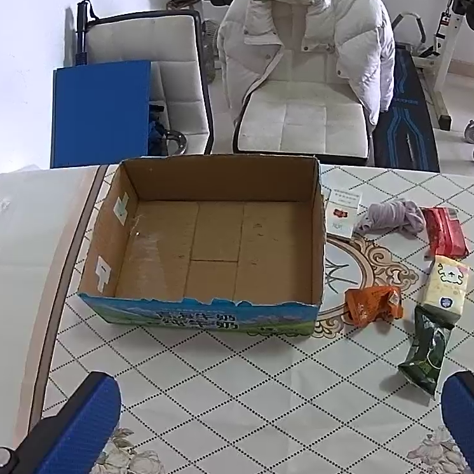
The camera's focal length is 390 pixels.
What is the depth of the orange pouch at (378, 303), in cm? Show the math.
True size ≈ 8.5 cm
Opposite edges: (345, 310), (401, 300)
Size in pixels = √((401 - 345)² + (310 - 300)²) = 57 px
Distance = focal length · true size / size in pixels = 390 · 8.5 / 57 = 58.2 cm
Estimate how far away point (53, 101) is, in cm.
93.6
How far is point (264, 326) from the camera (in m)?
0.540
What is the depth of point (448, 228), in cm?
63.7
